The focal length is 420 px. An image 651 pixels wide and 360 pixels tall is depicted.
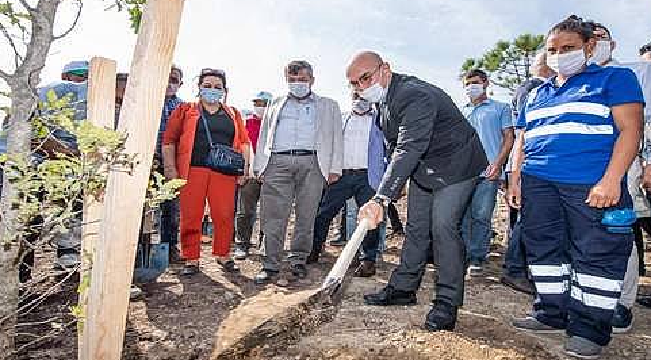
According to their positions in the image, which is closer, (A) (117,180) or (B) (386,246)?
(A) (117,180)

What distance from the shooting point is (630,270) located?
9.61 ft

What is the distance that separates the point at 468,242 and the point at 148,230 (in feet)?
10.6

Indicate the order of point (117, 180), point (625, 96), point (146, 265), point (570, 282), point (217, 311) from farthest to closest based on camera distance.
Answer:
point (146, 265) → point (217, 311) → point (570, 282) → point (625, 96) → point (117, 180)

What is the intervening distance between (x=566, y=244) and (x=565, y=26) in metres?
1.38

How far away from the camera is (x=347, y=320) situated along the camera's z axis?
2855 mm

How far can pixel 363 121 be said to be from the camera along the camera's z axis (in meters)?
5.13

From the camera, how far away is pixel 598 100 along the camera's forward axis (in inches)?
91.6

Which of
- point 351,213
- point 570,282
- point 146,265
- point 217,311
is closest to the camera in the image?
point 570,282

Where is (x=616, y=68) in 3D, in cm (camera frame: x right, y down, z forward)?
(168, -64, 234)

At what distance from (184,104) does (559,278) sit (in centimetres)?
353

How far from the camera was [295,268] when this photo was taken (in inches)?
164

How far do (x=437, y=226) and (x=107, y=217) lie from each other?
6.51ft

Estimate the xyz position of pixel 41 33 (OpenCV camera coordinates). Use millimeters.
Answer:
(-1092, -567, 1697)

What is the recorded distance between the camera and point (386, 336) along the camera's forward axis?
2458 millimetres

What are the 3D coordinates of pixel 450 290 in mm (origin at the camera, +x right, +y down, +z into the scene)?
(813, 716, 2700)

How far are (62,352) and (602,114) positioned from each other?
11.0ft

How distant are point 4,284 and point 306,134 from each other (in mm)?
2829

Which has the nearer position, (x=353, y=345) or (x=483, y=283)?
(x=353, y=345)

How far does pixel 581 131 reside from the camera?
7.77 ft

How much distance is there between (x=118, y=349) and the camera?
1617 mm

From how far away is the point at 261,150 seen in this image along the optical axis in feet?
14.1

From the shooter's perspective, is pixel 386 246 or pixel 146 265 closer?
pixel 146 265
